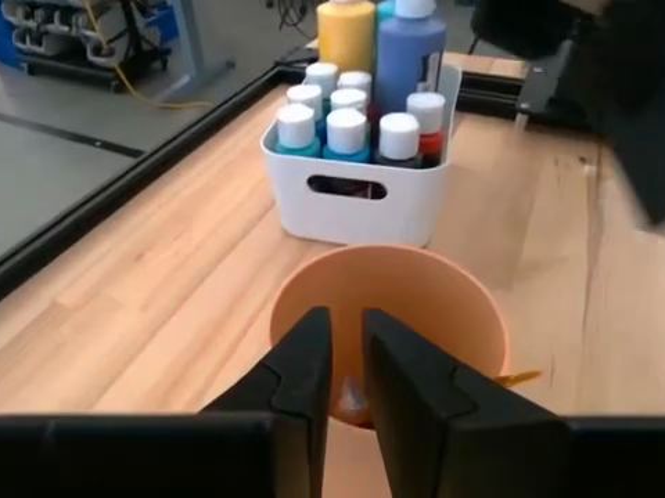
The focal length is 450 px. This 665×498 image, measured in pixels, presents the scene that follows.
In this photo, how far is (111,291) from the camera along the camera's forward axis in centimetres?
33.0

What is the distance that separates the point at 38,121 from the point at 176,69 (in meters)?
0.905

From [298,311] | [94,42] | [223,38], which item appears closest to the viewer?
[298,311]

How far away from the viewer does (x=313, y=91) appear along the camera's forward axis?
13.32 inches

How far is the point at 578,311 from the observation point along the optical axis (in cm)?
31.4

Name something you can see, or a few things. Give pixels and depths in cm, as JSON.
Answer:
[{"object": "orange cup", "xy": [394, 299], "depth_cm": 17.6}, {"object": "white tub", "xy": [360, 208], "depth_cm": 32.8}]

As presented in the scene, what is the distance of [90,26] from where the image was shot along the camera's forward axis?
2.383 m

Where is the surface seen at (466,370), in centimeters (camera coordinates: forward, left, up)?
(7.3, -2.1, -1.9)

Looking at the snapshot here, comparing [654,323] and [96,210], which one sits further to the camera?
[96,210]

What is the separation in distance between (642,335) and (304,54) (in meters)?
0.523

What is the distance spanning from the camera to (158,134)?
222.8cm

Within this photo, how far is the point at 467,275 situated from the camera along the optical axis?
6.07 inches

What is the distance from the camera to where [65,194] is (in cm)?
186.1

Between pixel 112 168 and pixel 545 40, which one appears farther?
pixel 112 168

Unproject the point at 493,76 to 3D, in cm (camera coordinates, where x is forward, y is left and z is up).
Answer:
(56.6, -19.8, 21.3)

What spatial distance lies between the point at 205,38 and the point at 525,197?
131.38 inches

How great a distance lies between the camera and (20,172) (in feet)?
6.535

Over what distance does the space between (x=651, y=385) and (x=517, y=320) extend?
0.080 metres
